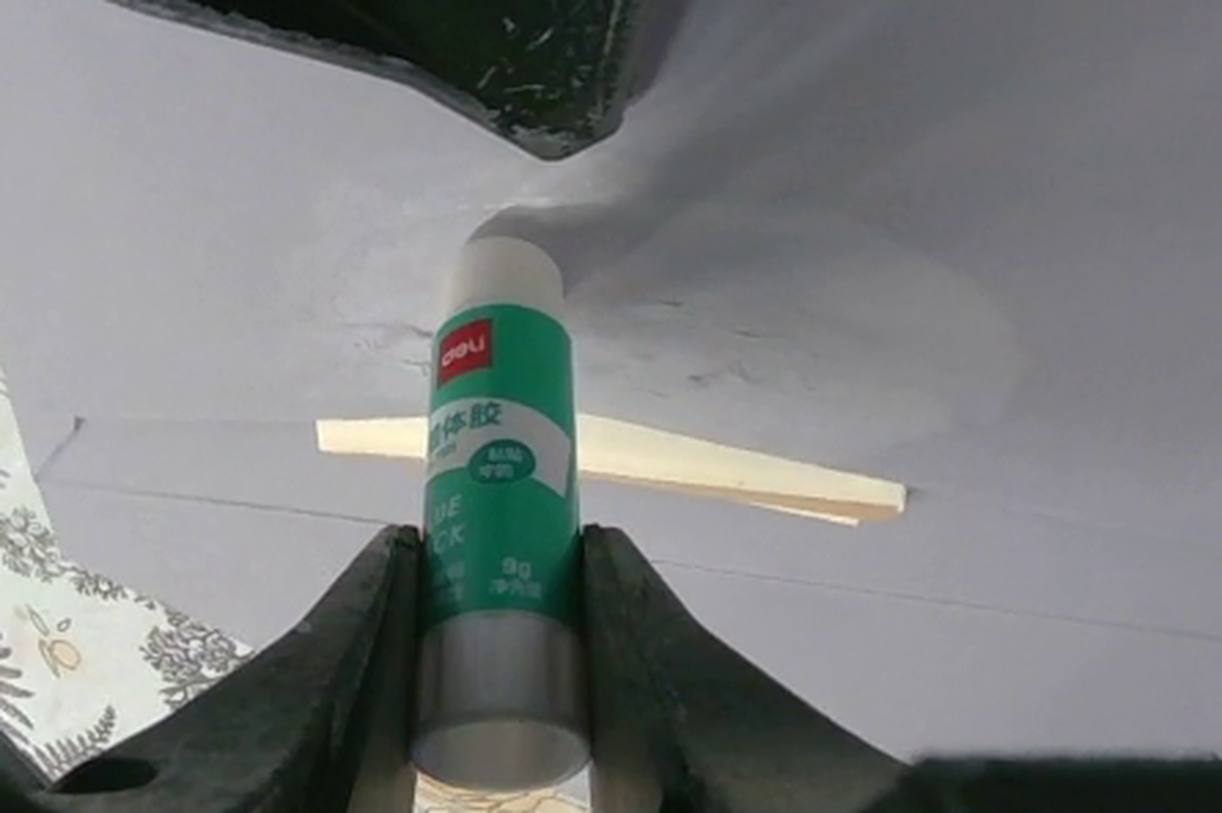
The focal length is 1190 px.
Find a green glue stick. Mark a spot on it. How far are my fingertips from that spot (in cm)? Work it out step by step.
Where the fingertips would meet: pixel (501, 547), depth ≈ 14.9 cm
Green glue stick: pixel (501, 655), depth ≈ 12.5 cm
Ahead = object depth - fingertip depth = 12.5 - 14.9 = -2.4 cm
Right of the fingertips ≈ 0.0 cm
Down from the fingertips ≈ 0.8 cm
Total distance = sqrt(ahead^2 + right^2 + down^2) = sqrt((-2.4)^2 + 0.0^2 + 0.8^2) = 2.5 cm
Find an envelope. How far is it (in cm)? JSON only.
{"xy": [1009, 237], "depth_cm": 15.6}
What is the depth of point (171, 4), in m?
0.113
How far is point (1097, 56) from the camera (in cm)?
14.3
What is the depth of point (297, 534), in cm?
22.0
